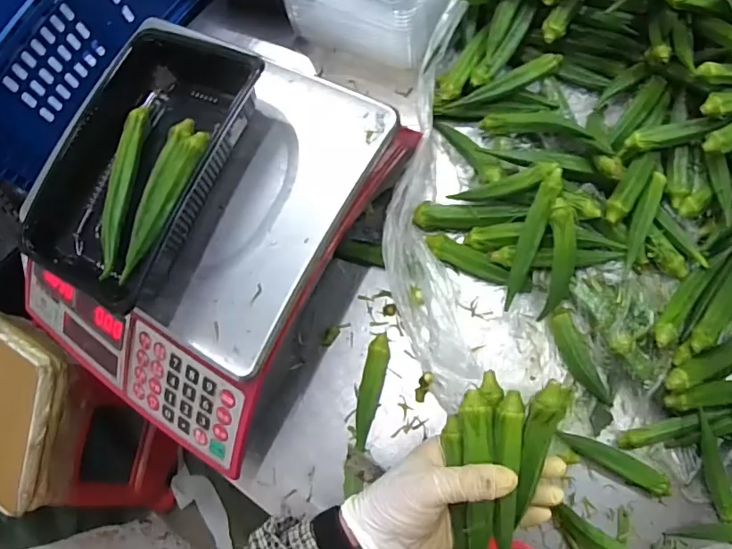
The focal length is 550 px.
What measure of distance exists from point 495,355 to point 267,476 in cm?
22.4

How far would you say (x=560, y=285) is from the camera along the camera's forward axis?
1.330 ft

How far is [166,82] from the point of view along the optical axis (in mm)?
431

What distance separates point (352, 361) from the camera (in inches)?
17.92

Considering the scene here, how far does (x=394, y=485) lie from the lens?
30.2cm

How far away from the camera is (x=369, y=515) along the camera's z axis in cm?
30.3

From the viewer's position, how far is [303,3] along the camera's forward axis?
499mm

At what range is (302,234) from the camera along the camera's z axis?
378 mm

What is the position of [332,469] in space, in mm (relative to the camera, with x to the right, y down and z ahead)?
(-33, 158, 434)

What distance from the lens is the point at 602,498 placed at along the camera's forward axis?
391mm

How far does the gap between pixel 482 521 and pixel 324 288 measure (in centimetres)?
24.3

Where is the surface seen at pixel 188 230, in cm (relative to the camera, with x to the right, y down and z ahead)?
(-13.2, -3.2, 38.6)

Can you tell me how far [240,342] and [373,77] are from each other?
0.30 m

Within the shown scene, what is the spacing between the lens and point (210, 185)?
38.8cm

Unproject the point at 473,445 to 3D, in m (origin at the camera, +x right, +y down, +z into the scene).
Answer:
(0.060, 0.100, 0.304)

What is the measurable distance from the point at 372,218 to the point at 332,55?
7.68 inches
